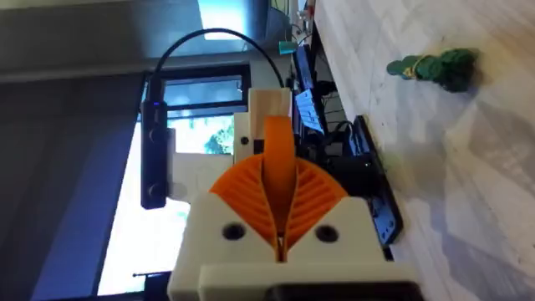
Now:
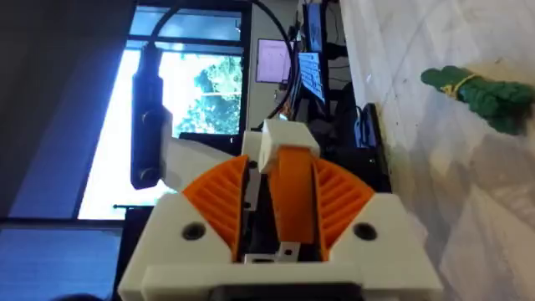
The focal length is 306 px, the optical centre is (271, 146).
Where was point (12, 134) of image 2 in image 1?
[33, 214]
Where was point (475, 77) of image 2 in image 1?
[427, 56]
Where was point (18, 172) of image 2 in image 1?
[39, 252]
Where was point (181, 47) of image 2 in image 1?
[189, 112]
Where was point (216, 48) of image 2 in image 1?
[221, 110]
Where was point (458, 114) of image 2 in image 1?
[425, 95]
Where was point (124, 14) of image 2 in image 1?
[134, 89]
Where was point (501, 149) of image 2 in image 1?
[462, 109]
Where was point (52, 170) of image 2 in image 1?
[71, 245]
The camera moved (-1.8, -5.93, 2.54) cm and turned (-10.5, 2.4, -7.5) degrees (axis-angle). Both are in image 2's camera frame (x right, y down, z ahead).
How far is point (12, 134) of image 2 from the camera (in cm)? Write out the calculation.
In image 1: (33, 214)
Lens distortion: small
Without the rotation = (33, 214) rotated by (10.5, -2.4, 7.5) degrees = (12, 125)
Disparity in y = 125 - 134 = -9 px, too small to triangulate
Depth by eye ≈ 223.1 cm
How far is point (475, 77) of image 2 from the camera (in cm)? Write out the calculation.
In image 1: (427, 56)
Lens distortion: small
Without the rotation = (427, 56) rotated by (10.5, -2.4, 7.5) degrees = (436, 16)
Disparity in y = 16 - 77 = -61 px
Pixels from centre = 16 - 146 = -130 px
Depth = (focal length · move down - pixels from centre · move ahead) / disparity = (306 · (-5.93) - (-130) · 2.54) / (-61) = (-1814.58 - (-330.2)) / (-61) = -1484.38 / (-61) = 24.3 cm
